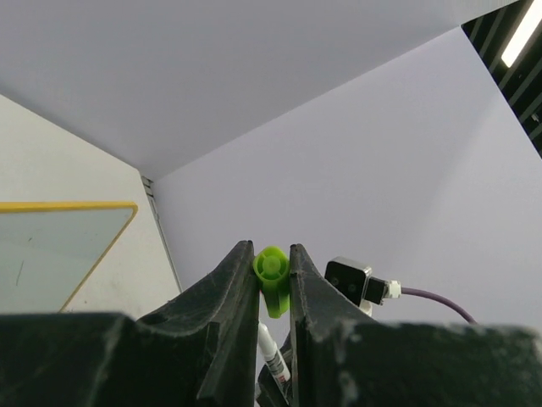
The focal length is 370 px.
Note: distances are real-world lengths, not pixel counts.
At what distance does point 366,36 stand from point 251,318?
86.4 cm

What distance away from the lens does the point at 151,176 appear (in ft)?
3.358

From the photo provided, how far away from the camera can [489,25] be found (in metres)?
2.768

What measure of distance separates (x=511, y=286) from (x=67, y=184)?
91.2cm

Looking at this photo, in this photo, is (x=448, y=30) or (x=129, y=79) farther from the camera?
(x=448, y=30)

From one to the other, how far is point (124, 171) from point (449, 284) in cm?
80.0

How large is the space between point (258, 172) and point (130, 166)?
1.069 feet

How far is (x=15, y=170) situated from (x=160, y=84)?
305 millimetres

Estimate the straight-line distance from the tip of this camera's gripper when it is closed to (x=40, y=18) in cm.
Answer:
58.5

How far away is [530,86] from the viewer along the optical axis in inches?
104.30

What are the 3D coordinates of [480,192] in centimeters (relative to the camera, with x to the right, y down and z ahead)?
(48.7, -2.5, 83.0)

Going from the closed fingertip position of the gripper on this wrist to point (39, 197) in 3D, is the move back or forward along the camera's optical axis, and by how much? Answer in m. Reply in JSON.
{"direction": "forward", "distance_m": 0.431}

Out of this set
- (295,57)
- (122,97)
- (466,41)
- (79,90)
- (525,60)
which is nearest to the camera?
(79,90)

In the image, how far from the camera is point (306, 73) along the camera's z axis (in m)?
0.876

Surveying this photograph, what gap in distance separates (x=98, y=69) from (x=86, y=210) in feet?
1.430

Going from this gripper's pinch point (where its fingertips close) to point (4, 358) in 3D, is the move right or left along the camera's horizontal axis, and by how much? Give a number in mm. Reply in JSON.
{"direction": "left", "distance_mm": 24}

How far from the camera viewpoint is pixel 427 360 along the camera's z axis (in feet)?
0.099

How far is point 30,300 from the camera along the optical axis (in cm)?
34.6

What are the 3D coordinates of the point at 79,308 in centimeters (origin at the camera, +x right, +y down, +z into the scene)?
(-28.3, 15.5, 54.7)

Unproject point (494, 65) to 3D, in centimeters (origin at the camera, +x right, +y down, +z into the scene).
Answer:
(178.6, -109.7, 284.1)

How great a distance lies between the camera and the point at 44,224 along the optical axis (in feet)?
0.919

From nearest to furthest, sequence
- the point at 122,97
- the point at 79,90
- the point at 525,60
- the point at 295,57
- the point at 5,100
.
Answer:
the point at 5,100 → the point at 79,90 → the point at 122,97 → the point at 295,57 → the point at 525,60

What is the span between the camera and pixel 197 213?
3.274ft

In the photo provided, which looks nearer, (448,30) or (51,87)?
(51,87)

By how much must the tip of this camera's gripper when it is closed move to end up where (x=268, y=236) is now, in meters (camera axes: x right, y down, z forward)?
(-0.005, 0.064, 0.781)

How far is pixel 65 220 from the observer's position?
0.301 meters

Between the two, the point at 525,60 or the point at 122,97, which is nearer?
the point at 122,97
